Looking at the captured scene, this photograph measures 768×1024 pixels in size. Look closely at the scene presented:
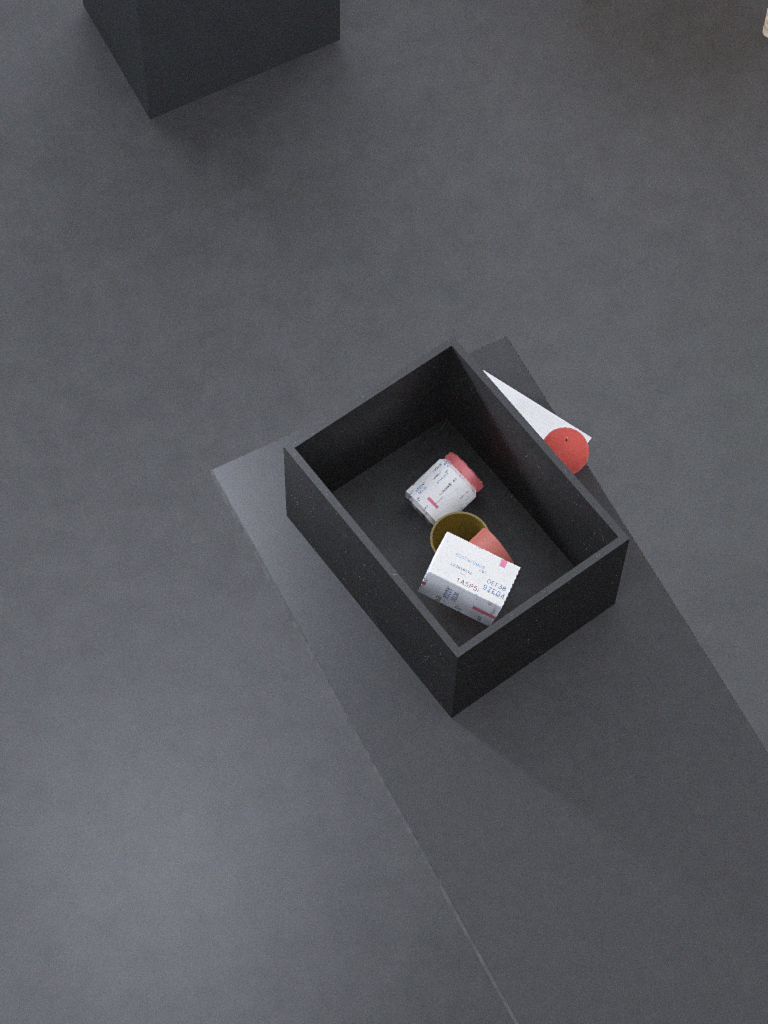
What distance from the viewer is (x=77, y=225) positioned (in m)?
5.08

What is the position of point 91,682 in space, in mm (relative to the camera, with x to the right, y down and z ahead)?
(-520, 303, 4657)

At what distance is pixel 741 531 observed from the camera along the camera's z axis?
4.81 metres

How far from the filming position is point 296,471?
3.69 meters

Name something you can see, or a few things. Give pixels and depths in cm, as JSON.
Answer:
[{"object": "box", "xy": [469, 579], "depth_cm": 359.7}]

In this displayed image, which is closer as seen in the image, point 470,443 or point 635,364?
point 470,443

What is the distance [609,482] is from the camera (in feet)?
15.90

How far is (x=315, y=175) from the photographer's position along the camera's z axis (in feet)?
16.85

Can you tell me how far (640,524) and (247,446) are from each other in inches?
29.20

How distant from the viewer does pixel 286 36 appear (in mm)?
5175

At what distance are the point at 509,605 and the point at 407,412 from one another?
12.56 inches

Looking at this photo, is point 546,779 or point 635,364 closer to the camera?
point 546,779

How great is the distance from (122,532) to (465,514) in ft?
3.85

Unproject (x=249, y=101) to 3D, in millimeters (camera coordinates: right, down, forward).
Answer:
(-268, -817, 5212)

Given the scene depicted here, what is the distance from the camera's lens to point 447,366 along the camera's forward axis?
3.79 m

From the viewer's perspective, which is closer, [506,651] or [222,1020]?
[506,651]

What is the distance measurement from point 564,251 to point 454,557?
62.49 inches

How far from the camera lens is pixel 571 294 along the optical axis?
5.03 m
